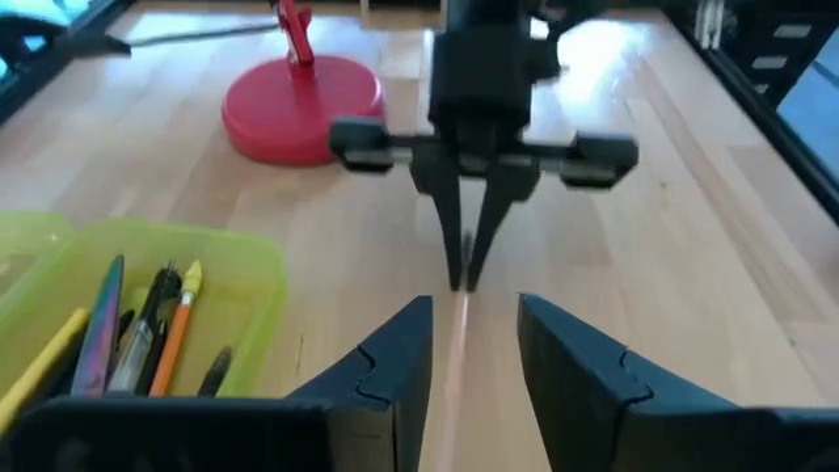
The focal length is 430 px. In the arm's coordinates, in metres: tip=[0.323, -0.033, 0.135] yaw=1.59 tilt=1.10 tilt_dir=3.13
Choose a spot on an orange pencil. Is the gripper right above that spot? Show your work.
Orange pencil: at (190, 287)
Where the gripper would land: below the image
Offset right in the image: about -0.154 m
Offset up in the image: about 0.104 m
Image right, in the arm's axes = (cos(yaw), sin(yaw)) = (cos(1.59), sin(1.59)) = (-0.019, 1.000)
Image up, in the arm's axes = (-sin(yaw), cos(yaw)) = (-1.000, -0.019)
Move = offset right * image right + offset up * image up = -0.154 * (-0.019, 1.000) + 0.104 * (-1.000, -0.019) = (-0.101, -0.156) m
New position = tip + move = (0.323, -0.033) + (-0.101, -0.156) = (0.222, -0.189) m
Length of the move = sqrt((-0.101)^2 + (-0.156)^2) = 0.186 m
Lined up (within 0.02 m)? 0.186 >= 0.02, so no
